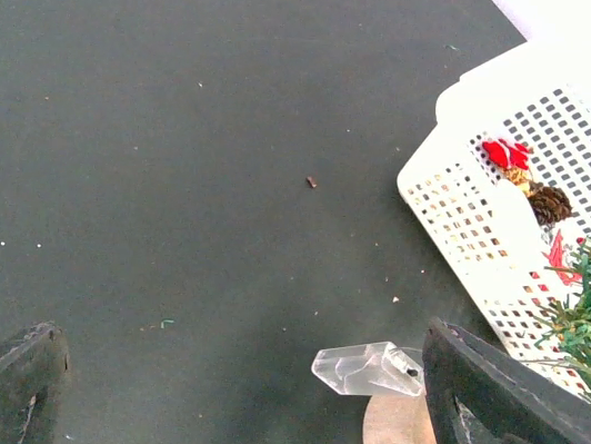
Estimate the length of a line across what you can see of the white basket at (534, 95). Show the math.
Physical size ≈ 24.2 cm
Edge pixels: (498, 57), (498, 335)
Apparent size = 335 − 57 = 278 px
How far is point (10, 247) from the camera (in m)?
0.269
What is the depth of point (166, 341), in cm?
28.4
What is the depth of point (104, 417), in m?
0.254
